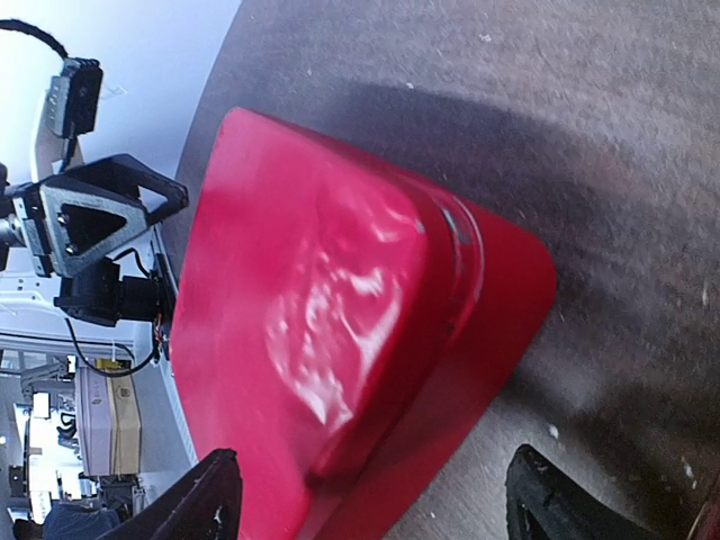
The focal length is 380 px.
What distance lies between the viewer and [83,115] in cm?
19.7

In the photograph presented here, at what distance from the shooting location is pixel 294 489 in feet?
0.32

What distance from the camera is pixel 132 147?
0.54 m

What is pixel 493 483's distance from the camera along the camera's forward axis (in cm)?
12.3

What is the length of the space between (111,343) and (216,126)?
53.7cm

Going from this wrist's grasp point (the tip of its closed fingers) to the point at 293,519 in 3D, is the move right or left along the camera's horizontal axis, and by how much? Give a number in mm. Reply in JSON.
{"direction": "left", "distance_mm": 24}

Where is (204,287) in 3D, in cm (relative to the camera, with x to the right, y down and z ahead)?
(-8.0, 1.0, 17.9)

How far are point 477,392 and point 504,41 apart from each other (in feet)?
0.48

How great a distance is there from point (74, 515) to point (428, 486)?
277.0 centimetres

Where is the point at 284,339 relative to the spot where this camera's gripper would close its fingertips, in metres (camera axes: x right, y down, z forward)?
(-0.025, -0.034, 0.016)

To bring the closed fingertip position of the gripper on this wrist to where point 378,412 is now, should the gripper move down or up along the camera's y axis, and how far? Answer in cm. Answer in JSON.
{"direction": "up", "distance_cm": 2.0}

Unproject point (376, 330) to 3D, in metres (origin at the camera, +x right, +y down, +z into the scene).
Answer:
(0.002, 0.013, 0.080)

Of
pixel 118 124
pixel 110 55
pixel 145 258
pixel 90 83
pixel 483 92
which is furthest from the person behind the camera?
pixel 145 258

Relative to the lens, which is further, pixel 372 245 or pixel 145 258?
pixel 145 258

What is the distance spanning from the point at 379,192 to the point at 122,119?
2.070 ft

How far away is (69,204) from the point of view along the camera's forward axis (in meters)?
0.19

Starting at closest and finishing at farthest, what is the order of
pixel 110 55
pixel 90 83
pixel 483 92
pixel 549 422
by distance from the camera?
pixel 549 422
pixel 483 92
pixel 90 83
pixel 110 55

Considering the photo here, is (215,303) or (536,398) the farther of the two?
(215,303)

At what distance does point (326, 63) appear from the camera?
250 mm

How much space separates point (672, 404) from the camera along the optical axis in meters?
0.08

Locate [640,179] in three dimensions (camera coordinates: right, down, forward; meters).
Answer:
(0.088, -0.028, 0.099)

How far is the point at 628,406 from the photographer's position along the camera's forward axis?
9.3 centimetres

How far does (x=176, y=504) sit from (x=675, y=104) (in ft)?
0.58

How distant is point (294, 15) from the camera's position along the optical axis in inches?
12.36

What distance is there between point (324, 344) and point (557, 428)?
84 millimetres

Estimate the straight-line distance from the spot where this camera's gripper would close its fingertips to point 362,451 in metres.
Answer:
0.007
